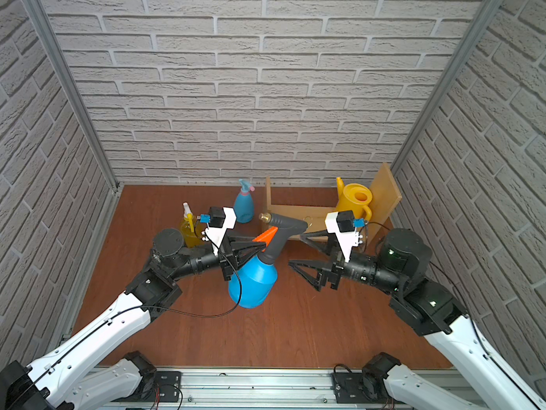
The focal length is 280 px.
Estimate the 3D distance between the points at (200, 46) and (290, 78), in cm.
29.5
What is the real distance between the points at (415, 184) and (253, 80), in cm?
71.5
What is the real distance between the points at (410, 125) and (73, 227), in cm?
125.1
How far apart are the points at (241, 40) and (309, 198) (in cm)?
64.5
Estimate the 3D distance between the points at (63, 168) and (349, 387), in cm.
105.4
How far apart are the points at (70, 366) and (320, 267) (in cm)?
42.9
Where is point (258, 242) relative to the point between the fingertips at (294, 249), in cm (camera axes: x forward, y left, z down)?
-1.5, 7.8, -1.6
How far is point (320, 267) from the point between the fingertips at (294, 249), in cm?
9.3
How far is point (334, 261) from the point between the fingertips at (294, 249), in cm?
9.5
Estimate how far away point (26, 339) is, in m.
0.758
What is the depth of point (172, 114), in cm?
101.3
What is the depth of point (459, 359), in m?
0.441
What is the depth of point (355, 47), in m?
0.839
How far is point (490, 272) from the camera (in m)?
0.751
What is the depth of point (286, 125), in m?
1.044
